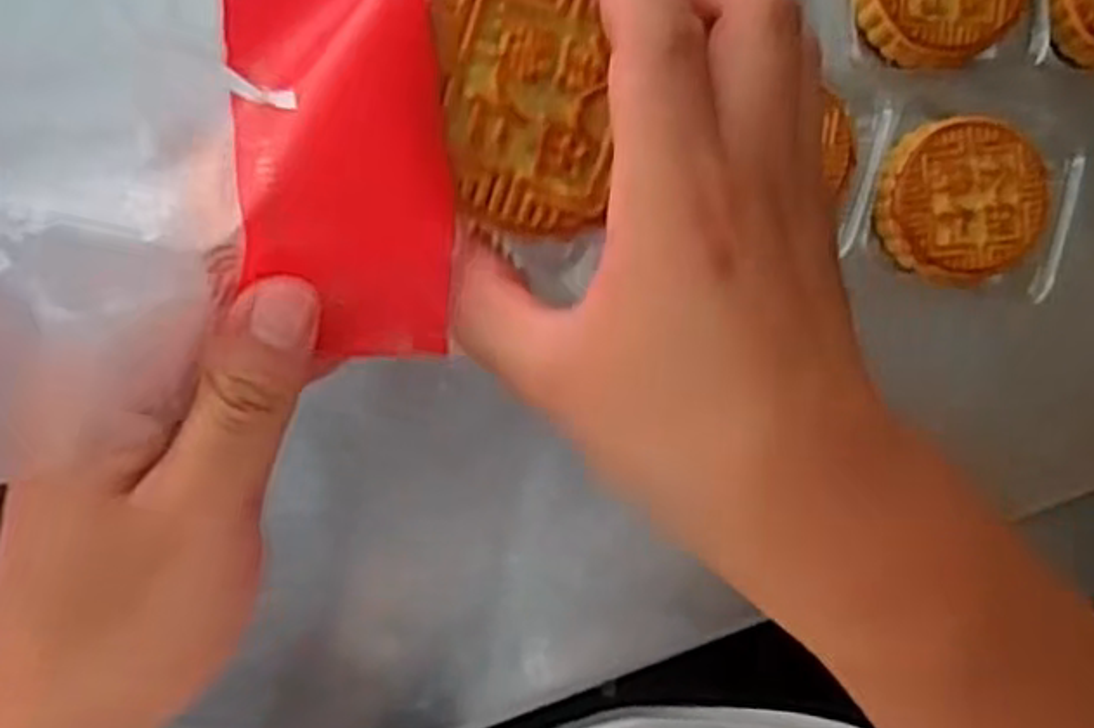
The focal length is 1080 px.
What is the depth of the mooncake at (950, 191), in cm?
45.1
